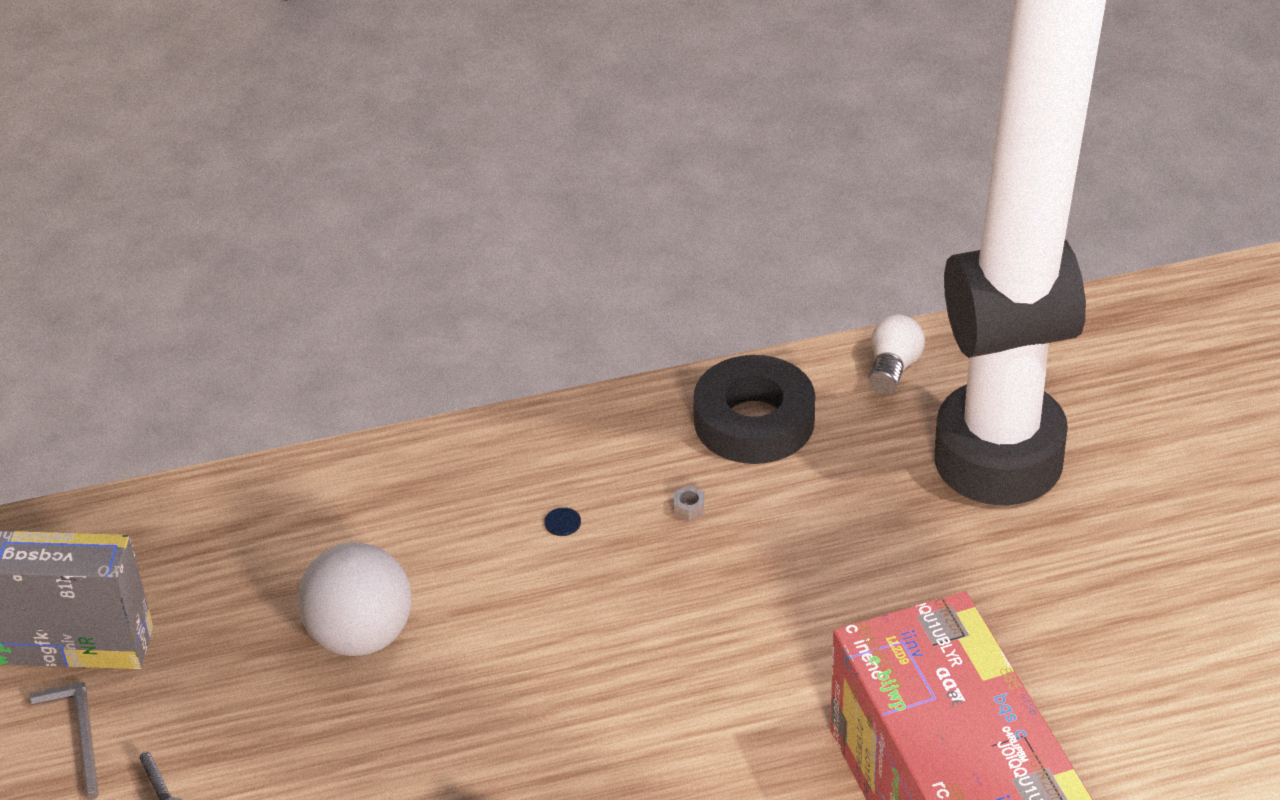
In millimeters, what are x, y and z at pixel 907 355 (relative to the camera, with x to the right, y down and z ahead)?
(148, -25, 1382)

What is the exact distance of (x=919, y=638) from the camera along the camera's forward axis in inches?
45.67

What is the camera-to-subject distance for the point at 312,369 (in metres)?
2.35

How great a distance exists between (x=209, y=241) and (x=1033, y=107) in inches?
58.40

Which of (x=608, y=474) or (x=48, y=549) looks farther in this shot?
(x=608, y=474)

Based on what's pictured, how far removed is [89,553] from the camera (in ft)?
4.02

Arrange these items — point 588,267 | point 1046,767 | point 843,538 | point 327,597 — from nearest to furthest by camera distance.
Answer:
point 1046,767
point 327,597
point 843,538
point 588,267

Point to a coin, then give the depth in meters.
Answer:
(562, 521), 1.324 meters

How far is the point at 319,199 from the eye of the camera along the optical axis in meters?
2.54

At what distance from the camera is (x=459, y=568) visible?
1305mm

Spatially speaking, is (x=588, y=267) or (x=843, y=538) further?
(x=588, y=267)

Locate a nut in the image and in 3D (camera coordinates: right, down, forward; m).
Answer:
(689, 497), at (0.026, 0.052, 1.331)

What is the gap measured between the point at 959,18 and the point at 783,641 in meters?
1.58

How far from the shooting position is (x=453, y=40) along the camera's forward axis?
8.943 feet

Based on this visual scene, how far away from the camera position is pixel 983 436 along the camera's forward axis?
4.295 ft

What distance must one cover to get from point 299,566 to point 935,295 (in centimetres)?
119.8

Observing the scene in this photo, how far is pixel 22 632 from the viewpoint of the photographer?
1.25 metres

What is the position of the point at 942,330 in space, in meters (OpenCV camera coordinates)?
(0.172, -0.040, 1.425)

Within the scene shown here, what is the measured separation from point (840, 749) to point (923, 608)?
0.09 m
